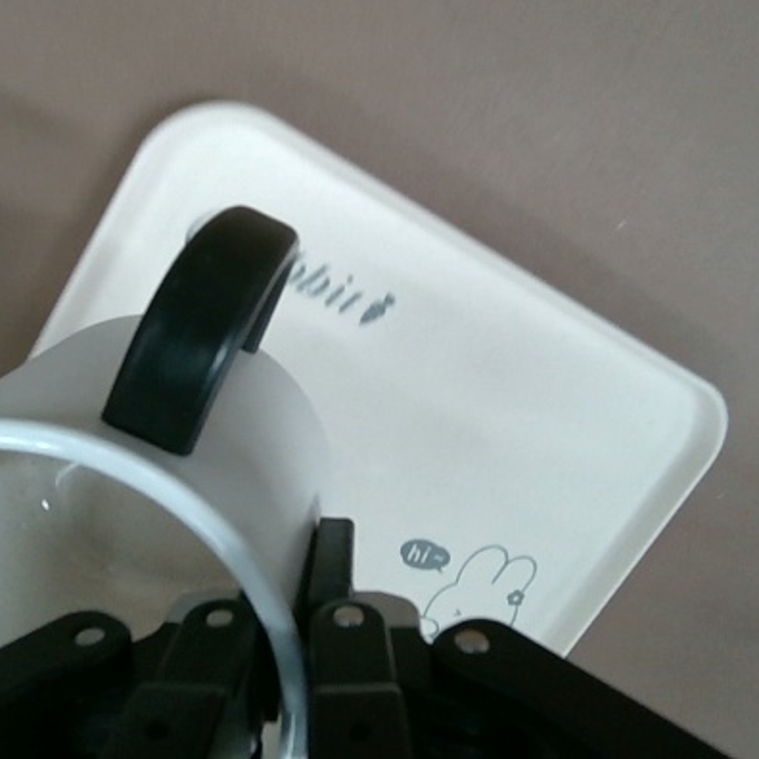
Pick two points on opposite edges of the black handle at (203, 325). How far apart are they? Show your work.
True size ≈ 4.2 cm
Edges: (146, 440), (259, 214)
Apparent size = √((259 - 146)² + (440 - 214)²) = 253 px
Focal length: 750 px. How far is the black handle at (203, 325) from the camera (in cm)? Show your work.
Depth = focal length × true size / apparent size = 750 × 4.2 / 253 = 12.5 cm
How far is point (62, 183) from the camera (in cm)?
26.2
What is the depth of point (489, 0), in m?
0.276
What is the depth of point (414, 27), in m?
0.273
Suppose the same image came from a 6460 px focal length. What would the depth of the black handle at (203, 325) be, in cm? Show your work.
Depth = focal length × true size / apparent size = 6460 × 4.2 / 253 = 107.2 cm
